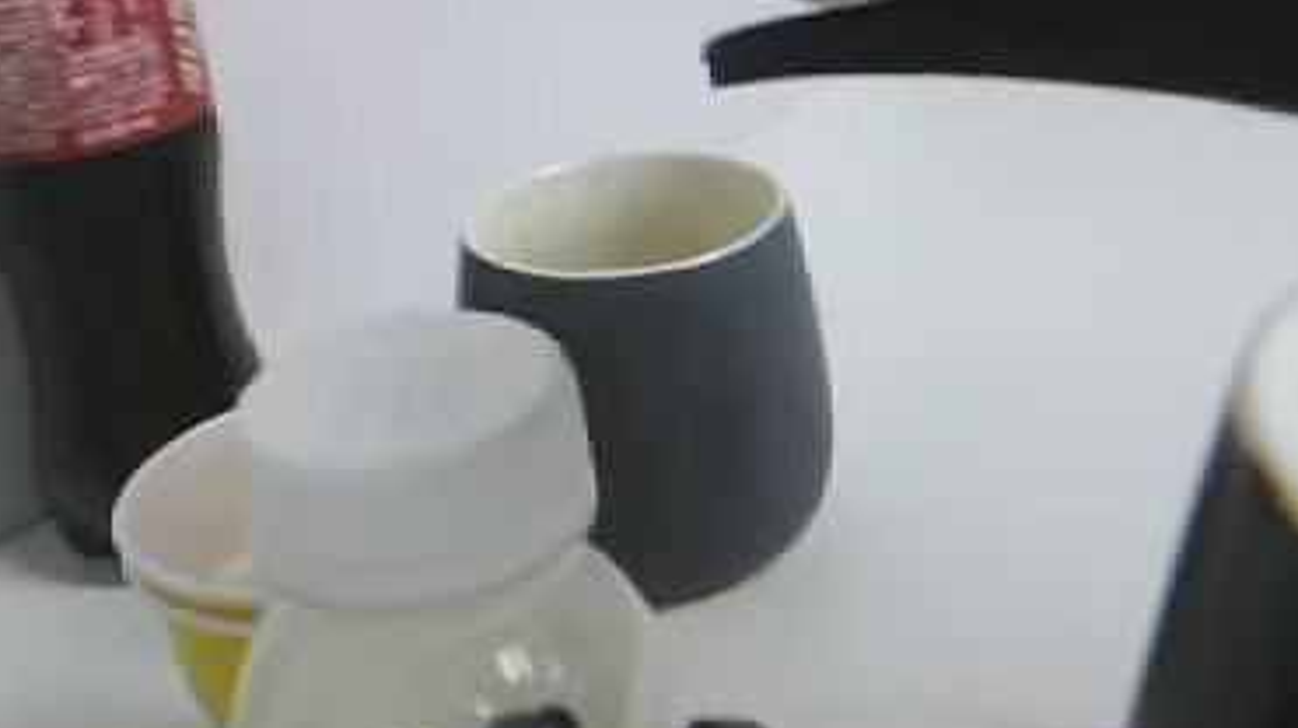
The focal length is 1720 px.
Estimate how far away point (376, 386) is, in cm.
18.6
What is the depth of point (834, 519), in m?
0.418
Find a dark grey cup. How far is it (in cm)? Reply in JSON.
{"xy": [655, 351], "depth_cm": 37.1}
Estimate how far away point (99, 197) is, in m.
0.400
